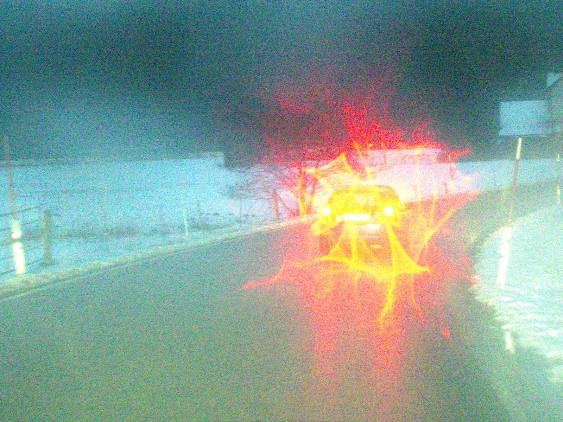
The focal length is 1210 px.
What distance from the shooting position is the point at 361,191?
24.2 meters

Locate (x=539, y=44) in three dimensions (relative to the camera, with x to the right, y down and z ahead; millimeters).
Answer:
(3767, -2423, 17639)

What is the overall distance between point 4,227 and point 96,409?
11.2 m

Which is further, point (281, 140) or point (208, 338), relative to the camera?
point (281, 140)

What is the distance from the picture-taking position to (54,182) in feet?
62.3

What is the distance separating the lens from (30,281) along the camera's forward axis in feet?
62.1

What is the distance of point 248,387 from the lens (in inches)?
364

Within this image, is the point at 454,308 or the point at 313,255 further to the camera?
the point at 313,255

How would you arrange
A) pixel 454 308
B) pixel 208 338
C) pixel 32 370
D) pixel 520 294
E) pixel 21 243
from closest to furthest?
pixel 32 370 → pixel 208 338 → pixel 454 308 → pixel 520 294 → pixel 21 243

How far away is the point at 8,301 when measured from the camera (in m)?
15.5

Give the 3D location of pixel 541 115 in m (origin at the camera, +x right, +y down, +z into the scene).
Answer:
(3.82, -1.40, 17.77)

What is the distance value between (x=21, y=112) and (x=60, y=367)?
946cm

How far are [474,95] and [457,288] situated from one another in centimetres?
288

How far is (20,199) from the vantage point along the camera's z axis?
1886 cm

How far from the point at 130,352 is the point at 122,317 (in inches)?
110

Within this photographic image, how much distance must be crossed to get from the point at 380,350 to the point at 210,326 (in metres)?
2.40

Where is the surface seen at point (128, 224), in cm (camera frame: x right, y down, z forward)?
(-899, 81, 7071)

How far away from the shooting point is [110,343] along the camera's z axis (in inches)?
463

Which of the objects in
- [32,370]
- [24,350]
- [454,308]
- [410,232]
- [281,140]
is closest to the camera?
[32,370]

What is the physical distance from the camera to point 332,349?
1154cm

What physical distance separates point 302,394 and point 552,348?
137 inches

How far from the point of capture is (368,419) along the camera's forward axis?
8.16m
